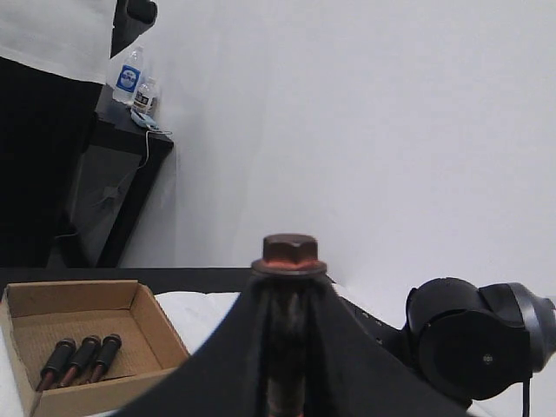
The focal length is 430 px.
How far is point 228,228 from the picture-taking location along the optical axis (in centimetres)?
118.9

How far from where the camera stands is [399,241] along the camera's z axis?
2.680 ft

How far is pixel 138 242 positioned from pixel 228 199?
563mm

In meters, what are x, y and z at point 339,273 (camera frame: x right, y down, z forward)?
(0.128, 0.177, 0.913)

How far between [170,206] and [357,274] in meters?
0.774

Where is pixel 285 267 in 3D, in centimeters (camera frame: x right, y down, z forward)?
(0.2, 1.8, 10.2)

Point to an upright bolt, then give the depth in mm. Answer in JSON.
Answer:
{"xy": [288, 252], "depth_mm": 102}

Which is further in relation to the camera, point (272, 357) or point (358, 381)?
point (272, 357)

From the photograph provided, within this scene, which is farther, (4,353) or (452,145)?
(452,145)

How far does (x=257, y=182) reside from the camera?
3.646 ft

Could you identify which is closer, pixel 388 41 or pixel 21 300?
pixel 21 300

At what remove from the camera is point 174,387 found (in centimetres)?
6.7

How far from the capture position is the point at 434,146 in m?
0.770

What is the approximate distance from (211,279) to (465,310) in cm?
52.3

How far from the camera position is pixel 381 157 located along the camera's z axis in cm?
84.6

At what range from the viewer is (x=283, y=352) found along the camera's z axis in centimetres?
10.2

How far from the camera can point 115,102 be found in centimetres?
160.0

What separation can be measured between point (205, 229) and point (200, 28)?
645mm
